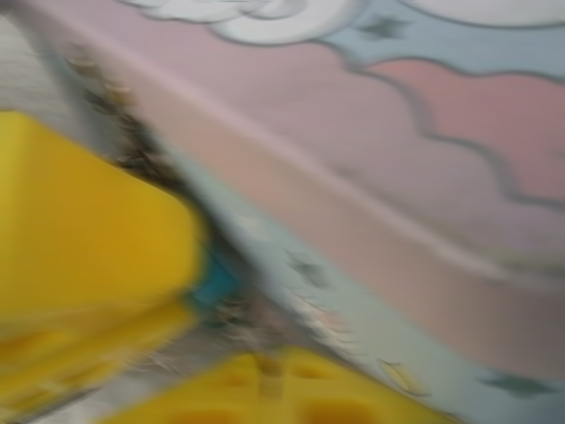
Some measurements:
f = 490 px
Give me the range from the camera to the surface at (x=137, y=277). Roughly 7.8 cm.
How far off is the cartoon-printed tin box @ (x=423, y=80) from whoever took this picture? Roughly 5.5 cm.
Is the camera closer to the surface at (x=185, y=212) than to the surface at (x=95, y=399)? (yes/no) Yes.
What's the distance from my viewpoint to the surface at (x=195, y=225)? Roughly 9.0 cm.
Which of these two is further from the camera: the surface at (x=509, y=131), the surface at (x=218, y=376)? The surface at (x=218, y=376).
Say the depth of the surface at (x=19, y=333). Roughly 6.8 cm.
